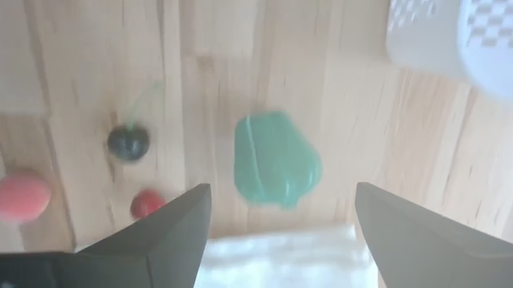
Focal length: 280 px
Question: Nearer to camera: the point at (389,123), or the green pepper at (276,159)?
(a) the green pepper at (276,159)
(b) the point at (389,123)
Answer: (a) the green pepper at (276,159)

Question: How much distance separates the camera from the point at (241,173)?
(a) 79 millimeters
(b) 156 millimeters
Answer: (b) 156 millimeters

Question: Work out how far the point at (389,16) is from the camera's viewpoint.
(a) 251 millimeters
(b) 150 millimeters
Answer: (b) 150 millimeters

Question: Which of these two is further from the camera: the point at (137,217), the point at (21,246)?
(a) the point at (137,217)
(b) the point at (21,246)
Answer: (b) the point at (21,246)

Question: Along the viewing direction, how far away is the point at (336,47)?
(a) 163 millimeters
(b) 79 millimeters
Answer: (a) 163 millimeters

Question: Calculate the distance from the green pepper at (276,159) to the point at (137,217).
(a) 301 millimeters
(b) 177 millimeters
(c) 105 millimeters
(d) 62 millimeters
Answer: (c) 105 millimeters

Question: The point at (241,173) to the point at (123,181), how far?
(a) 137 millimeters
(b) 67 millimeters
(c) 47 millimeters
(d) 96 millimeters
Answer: (d) 96 millimeters

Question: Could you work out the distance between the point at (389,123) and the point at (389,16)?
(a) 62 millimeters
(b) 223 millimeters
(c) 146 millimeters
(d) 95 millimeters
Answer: (a) 62 millimeters

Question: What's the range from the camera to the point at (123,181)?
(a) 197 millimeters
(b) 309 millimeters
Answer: (a) 197 millimeters

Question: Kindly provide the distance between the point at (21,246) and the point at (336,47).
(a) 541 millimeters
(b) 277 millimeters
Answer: (b) 277 millimeters

